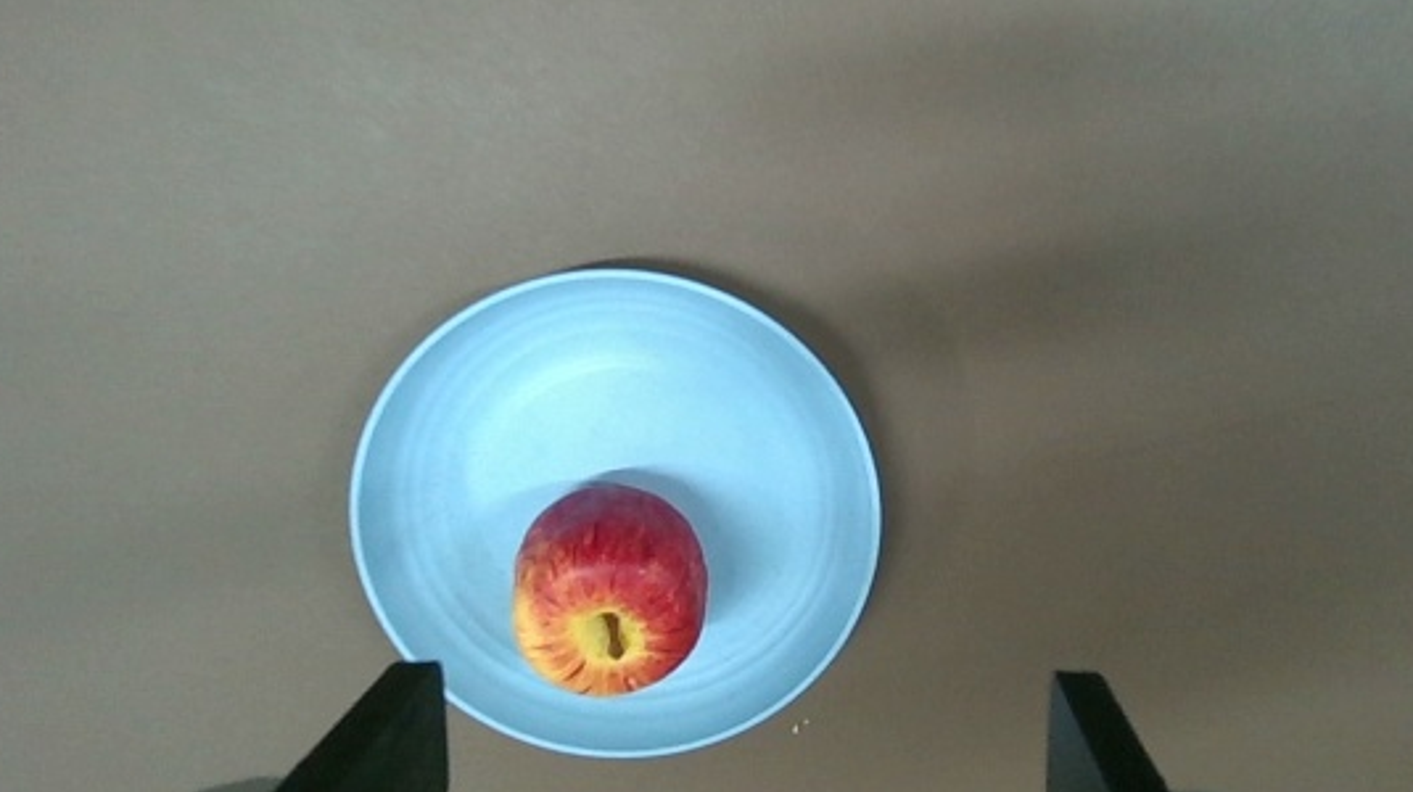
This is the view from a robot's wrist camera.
> In physical terms, which is narrower: the apple or the blue plate @ <643, 378>?
A) the apple
B) the blue plate
A
> Toward the blue plate @ <643, 378> in the image: is the apple moved up or down?
A) down
B) up
B
